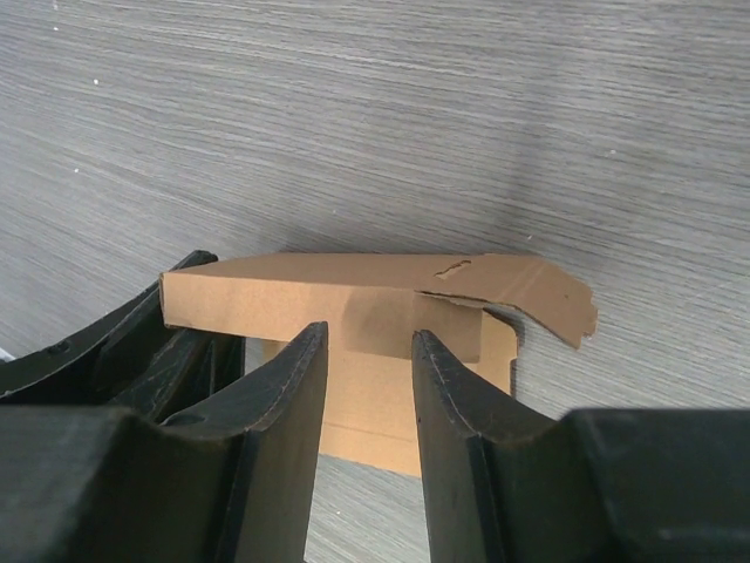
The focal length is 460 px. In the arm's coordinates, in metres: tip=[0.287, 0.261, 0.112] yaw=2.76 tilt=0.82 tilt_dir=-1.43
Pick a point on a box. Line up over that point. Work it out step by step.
Box: pixel (373, 298)
Going straight down, the gripper lands at: (381, 329)
Error right in the image ≈ -0.004 m
Error up in the image ≈ 0.010 m
Image right, in the arm's axes = (cos(yaw), sin(yaw)) = (cos(2.76), sin(2.76)) = (-0.928, 0.372)
Image up, in the arm's axes = (-sin(yaw), cos(yaw)) = (-0.372, -0.928)
Move = error right · image right + error up · image up = -0.004 · (-0.928, 0.372) + 0.010 · (-0.372, -0.928) = (0.000, -0.011) m
New position = tip + move = (0.287, 0.261) + (0.000, -0.011) = (0.287, 0.250) m
Distance to move = √(0.000² + (-0.011)²) = 0.011 m
Lined up to begin with (within 0.02 m)? 0.011 < 0.02, so yes
